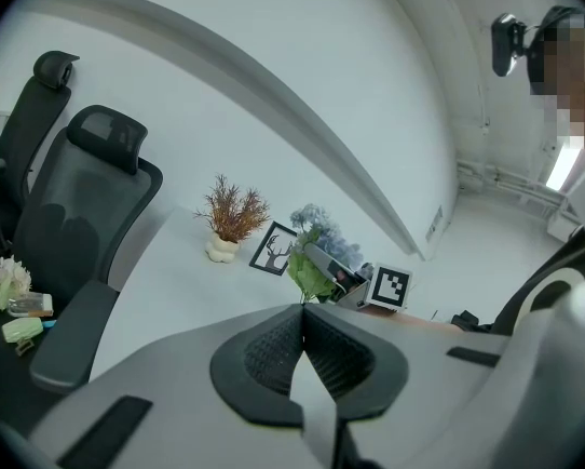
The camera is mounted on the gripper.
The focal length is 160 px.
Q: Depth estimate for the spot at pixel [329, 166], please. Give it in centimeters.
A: 98.5 cm
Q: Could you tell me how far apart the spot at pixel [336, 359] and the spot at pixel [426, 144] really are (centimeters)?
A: 191.0 cm
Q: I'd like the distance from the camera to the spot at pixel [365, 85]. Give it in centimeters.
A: 68.5 cm
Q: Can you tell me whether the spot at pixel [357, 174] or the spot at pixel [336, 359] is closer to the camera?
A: the spot at pixel [336, 359]
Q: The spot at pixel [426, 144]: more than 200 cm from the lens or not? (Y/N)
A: N
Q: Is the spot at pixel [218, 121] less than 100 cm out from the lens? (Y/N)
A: Y
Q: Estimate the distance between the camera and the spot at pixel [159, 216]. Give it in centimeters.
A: 68.6 cm
